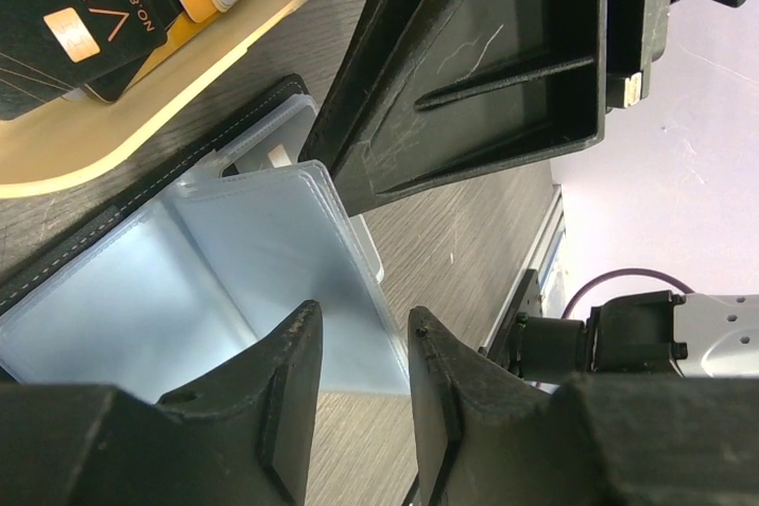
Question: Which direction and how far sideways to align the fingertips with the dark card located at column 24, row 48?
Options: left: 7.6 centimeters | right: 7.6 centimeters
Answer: left: 7.6 centimeters

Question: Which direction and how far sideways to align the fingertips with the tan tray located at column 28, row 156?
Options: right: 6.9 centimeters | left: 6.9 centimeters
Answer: left: 6.9 centimeters

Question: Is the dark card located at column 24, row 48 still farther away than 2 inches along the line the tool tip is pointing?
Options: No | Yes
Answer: No

